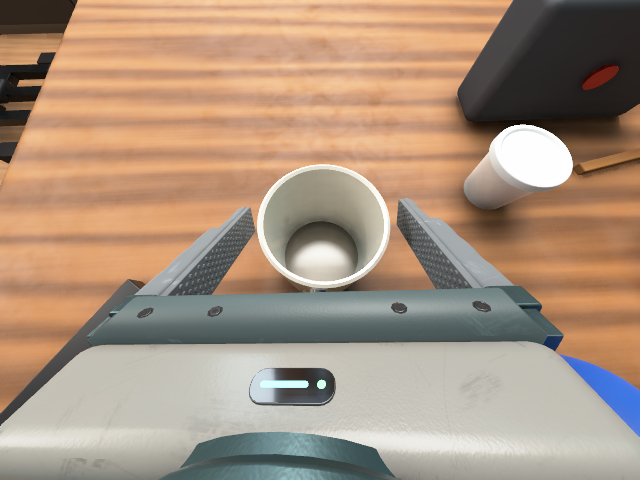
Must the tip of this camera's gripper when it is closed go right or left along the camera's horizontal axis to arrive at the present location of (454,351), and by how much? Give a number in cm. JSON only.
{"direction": "right", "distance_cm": 2.9}

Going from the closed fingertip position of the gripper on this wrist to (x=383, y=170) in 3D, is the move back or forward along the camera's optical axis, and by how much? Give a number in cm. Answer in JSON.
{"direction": "forward", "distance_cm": 8.0}

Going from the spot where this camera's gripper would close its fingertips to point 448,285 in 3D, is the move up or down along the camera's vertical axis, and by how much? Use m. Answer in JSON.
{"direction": "down", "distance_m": 0.044}

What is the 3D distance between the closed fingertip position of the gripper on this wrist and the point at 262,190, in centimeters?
10.6

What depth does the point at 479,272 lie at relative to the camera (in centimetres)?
9.9

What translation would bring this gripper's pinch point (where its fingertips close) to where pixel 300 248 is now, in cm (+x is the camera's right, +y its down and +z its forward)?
(-2.4, 3.1, 4.1)

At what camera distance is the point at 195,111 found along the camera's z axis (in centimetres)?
31.2

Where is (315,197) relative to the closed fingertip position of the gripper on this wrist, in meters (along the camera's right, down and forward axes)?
(-0.007, -0.016, 0.000)

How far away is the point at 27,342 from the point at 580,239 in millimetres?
586

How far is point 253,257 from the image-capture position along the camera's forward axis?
25.1 centimetres

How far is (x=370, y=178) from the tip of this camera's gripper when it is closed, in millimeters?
110

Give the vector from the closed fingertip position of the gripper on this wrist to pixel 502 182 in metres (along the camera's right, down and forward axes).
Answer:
(0.173, -0.034, 0.016)

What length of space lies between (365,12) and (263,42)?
179 millimetres

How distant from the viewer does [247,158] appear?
290 millimetres

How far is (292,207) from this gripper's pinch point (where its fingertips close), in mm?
29

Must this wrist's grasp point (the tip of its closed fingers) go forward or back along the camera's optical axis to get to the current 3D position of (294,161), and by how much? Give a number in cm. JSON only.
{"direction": "forward", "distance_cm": 8.2}

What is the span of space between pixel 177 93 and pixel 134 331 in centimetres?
37.0

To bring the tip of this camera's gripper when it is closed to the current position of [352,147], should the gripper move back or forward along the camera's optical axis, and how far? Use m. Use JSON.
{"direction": "forward", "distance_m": 0.090}

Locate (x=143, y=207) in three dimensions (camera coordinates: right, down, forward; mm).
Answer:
(-204, -38, 267)

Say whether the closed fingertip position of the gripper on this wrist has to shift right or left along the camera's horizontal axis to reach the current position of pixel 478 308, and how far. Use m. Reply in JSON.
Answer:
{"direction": "right", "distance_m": 0.043}
